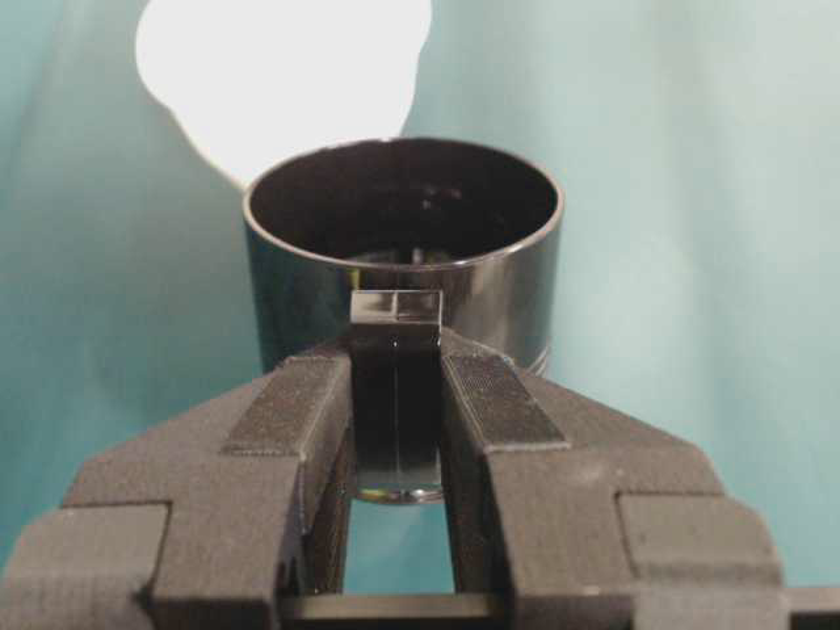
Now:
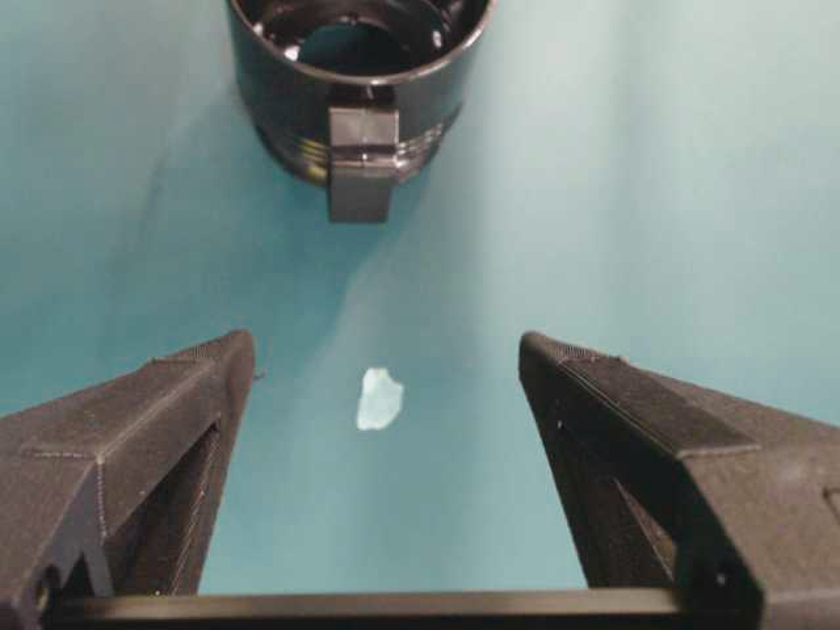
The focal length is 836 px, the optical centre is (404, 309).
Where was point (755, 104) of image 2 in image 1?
out of view
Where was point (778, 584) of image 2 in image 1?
on the gripper
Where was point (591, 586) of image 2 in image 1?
on the gripper
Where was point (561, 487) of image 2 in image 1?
on the gripper
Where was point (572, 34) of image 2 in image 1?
[631, 298]
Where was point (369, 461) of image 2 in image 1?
out of view
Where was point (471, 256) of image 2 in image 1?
hidden
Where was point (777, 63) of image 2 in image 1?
out of view
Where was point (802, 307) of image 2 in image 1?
out of view
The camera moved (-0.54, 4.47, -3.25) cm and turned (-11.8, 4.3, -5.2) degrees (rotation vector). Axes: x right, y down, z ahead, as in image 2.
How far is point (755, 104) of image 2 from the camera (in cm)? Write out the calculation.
In image 1: out of view, so can't triangulate
Depth ≈ 29.0 cm
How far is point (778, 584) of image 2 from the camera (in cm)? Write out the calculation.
In image 1: it moves with the camera, so can't triangulate
Depth ≈ 8.7 cm
